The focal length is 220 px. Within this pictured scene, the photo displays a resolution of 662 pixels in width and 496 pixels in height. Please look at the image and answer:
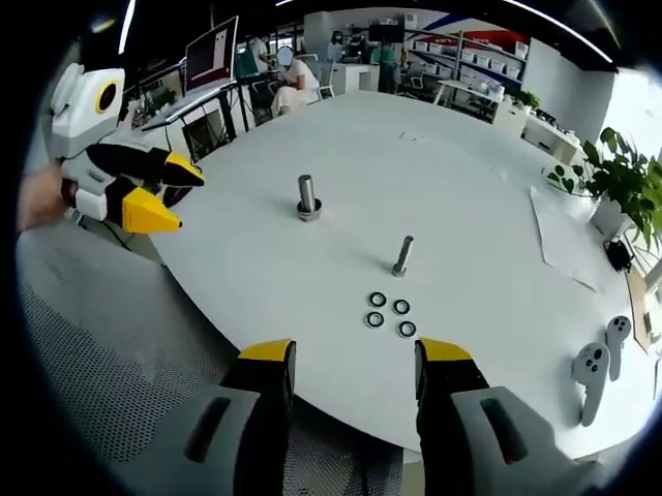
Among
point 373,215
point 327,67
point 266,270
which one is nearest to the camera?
point 266,270

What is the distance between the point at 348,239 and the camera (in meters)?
0.29

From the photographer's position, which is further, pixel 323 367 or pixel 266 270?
pixel 266 270

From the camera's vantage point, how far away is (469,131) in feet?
2.05

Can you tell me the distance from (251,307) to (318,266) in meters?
0.10

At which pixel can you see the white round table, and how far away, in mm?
[486, 196], 367 mm

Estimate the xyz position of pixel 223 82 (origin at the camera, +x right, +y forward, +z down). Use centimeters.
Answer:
(-38.9, 45.6, -51.8)

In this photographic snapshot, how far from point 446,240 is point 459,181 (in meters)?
0.18

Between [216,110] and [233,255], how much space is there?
229.3 centimetres

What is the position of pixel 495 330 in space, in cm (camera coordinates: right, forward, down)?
(17.9, 20.4, 10.1)

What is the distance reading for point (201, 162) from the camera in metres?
0.48

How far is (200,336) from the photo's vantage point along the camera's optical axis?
0.709ft

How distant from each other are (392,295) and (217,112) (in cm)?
245.4

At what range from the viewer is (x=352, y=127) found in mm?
565

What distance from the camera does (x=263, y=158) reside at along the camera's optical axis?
0.45 metres

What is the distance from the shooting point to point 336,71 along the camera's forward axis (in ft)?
9.10

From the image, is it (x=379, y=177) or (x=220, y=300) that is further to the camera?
(x=379, y=177)

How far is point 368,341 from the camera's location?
20.8 centimetres

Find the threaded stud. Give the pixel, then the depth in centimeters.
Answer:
(401, 255), 23.5 centimeters
